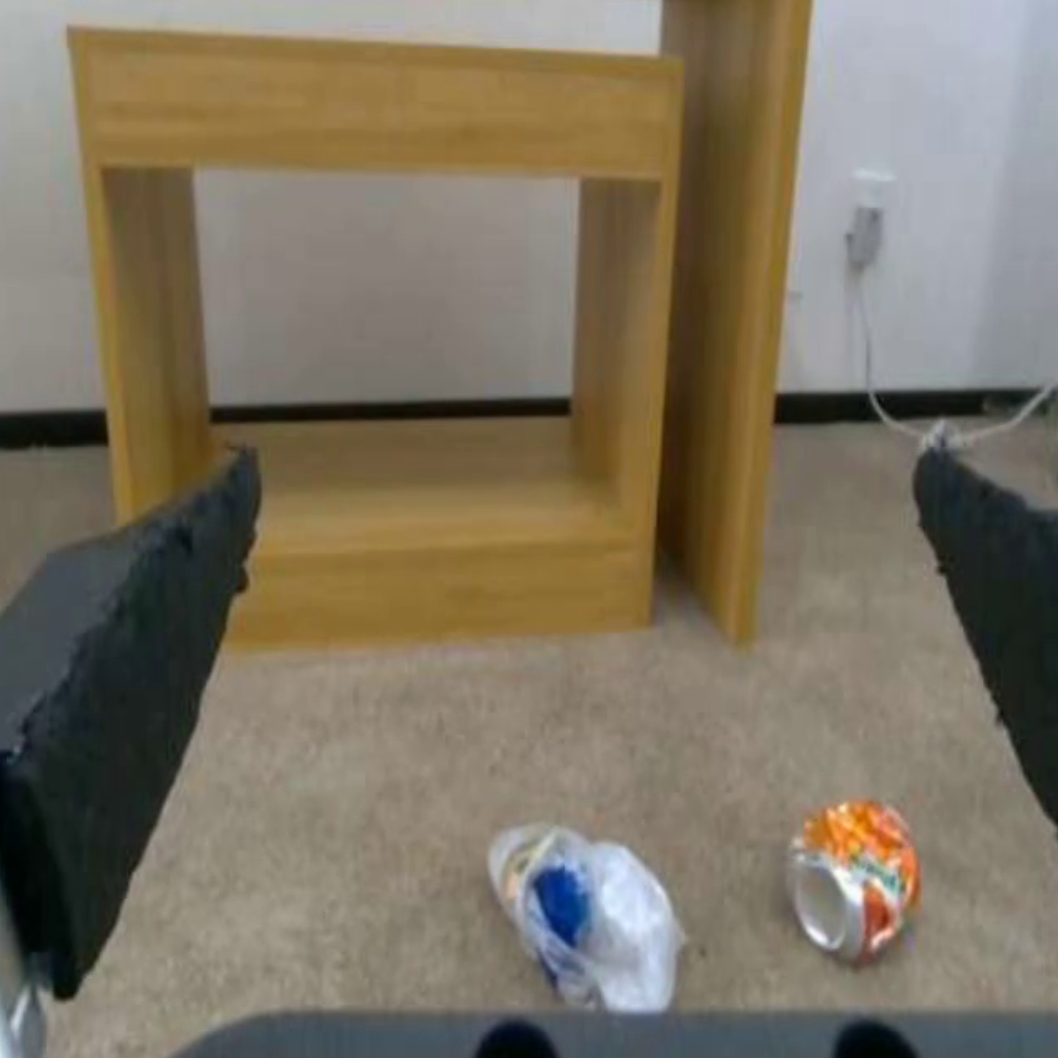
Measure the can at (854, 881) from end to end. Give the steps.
Actual size ≈ 9.6 cm
Endpoints: (792, 902), (918, 860)
Apparent size = √((918 − 792)² + (902 − 860)²) = 133 px
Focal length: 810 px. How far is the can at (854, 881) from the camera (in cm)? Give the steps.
Depth = focal length × actual size ÷ apparent size = 810 × 9.6 ÷ 133 = 58.5 cm
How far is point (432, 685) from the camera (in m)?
0.826
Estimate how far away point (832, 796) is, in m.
0.702
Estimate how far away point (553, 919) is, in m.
0.523
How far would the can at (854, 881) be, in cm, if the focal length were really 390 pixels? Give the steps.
Depth = focal length × actual size ÷ apparent size = 390 × 9.6 ÷ 133 = 28.2 cm
